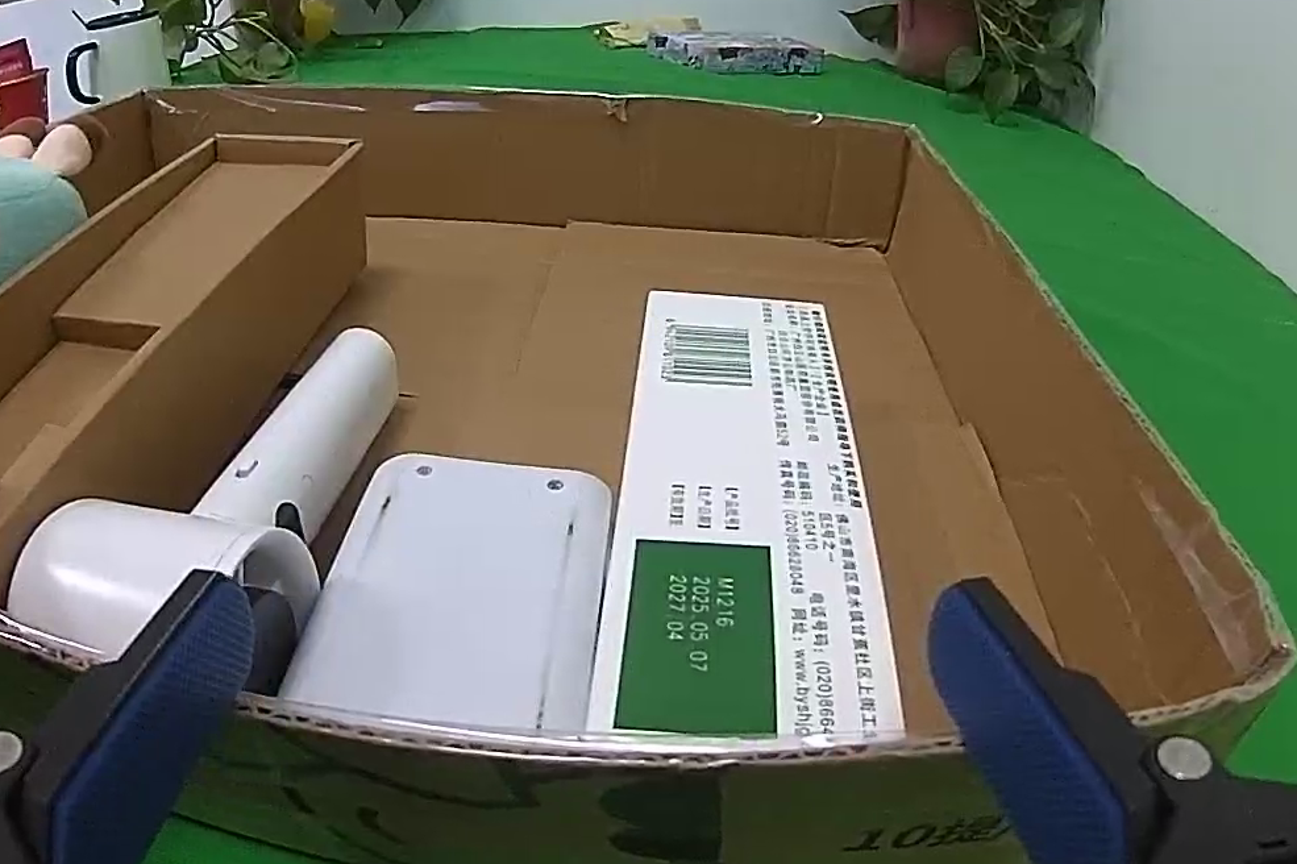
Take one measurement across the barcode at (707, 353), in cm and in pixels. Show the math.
Actual size ≈ 2.8 cm
Edge pixels: (664, 351), (750, 356)
Apparent size = sqrt((750 - 664)^2 + (356 - 351)^2) = 86 px
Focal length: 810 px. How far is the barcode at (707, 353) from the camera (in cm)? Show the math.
Distance from the camera = focal length * actual size / apparent size = 810 * 2.8 / 86 = 26.4 cm
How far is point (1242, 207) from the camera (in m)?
0.55
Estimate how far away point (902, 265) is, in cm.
38.9
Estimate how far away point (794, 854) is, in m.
0.12
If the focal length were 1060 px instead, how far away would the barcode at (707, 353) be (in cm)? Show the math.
Distance from the camera = focal length * actual size / apparent size = 1060 * 2.8 / 86 = 34.5 cm
